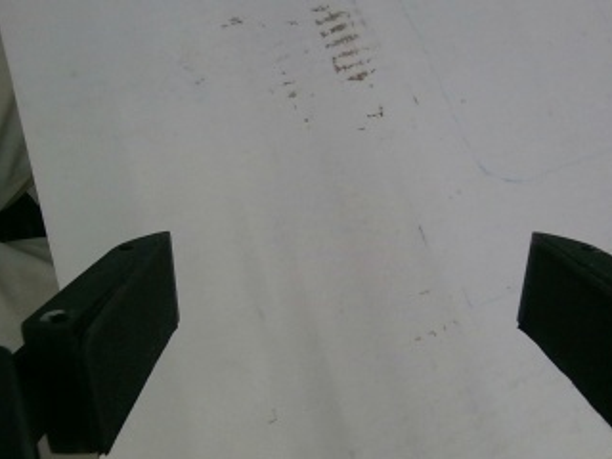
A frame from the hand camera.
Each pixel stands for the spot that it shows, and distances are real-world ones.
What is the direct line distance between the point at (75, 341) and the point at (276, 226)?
The distance of the point at (75, 341) from the point at (276, 226) is about 0.217 metres.

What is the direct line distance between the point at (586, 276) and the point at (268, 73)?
The distance of the point at (586, 276) from the point at (268, 73) is about 0.271 metres.

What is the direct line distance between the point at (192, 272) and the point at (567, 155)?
The distance of the point at (192, 272) from the point at (567, 155) is about 0.292 metres.

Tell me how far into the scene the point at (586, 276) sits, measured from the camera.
The depth of the point at (586, 276) is 0.077 metres.

